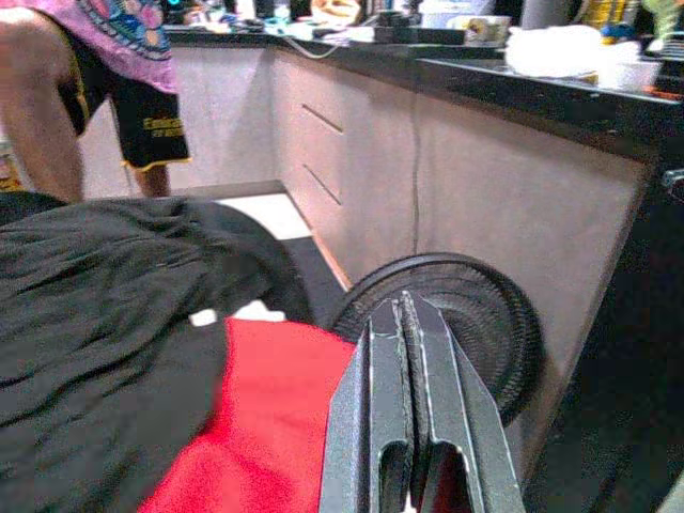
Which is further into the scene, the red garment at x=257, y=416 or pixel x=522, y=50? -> Pixel x=522, y=50 is the farther one.
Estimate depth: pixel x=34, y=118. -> I'd say 71.5 cm.
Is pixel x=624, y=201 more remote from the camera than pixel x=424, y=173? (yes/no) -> no
